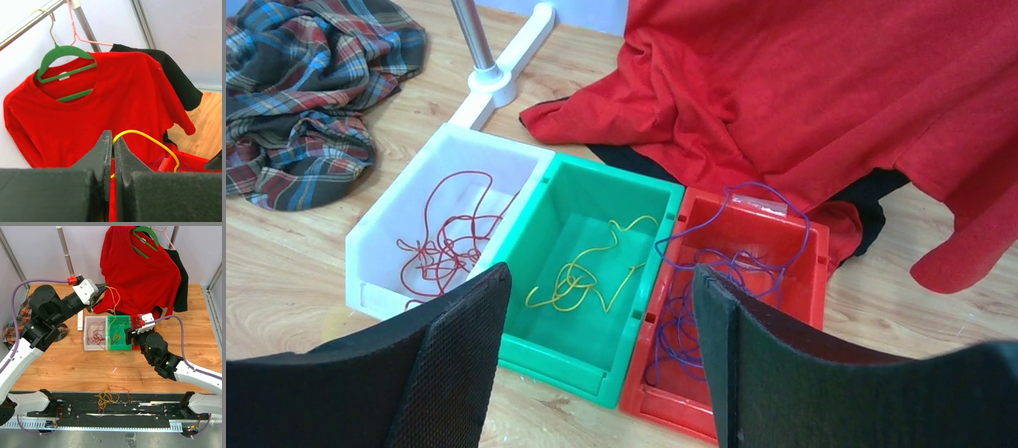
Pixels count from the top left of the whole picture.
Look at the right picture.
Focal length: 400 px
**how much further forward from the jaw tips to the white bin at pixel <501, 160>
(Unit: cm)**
about 20.7 cm

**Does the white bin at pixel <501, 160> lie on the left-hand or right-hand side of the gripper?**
left

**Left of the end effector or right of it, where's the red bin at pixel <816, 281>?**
right

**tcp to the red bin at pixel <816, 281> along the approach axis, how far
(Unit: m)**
about 0.076 m

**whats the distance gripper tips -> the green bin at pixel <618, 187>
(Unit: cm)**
about 21.6 cm

